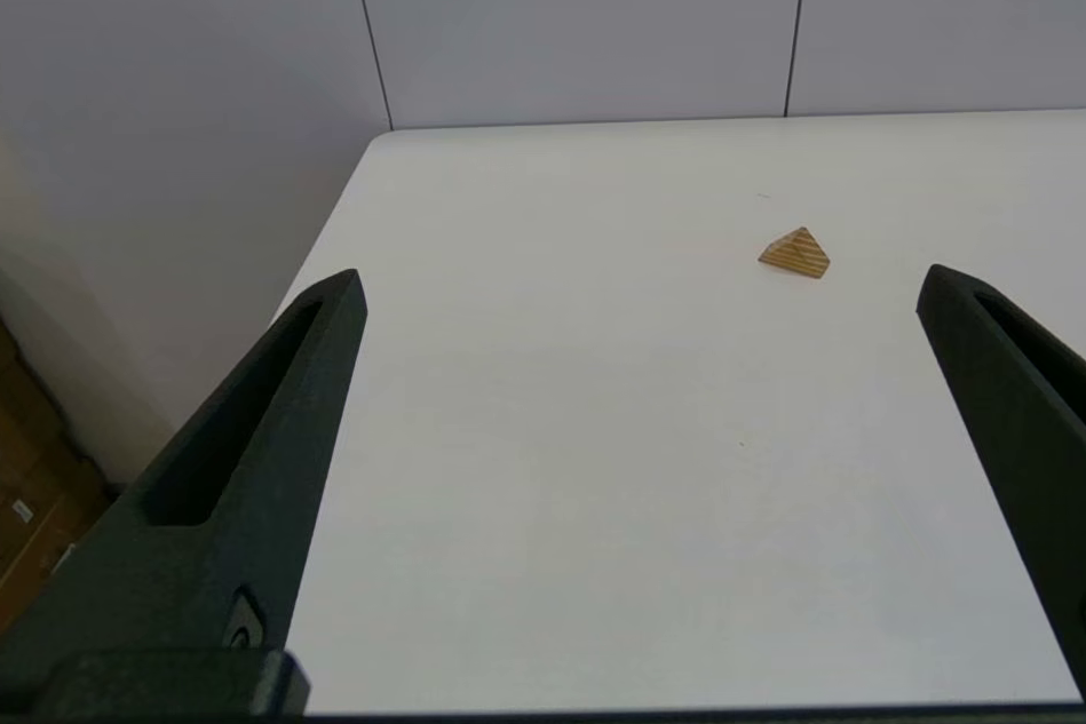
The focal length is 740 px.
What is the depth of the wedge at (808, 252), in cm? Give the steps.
Physical size ≈ 4.3 cm
Edge pixels: (772, 242), (829, 258)
Size in the image = √((829 − 772)² + (258 − 242)²) = 59 px
Distance = focal length × physical size ÷ size in the image = 740 × 4.3 ÷ 59 = 53.9 cm
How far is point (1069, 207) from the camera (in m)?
0.590
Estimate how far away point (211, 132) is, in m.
0.732
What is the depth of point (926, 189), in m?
0.615
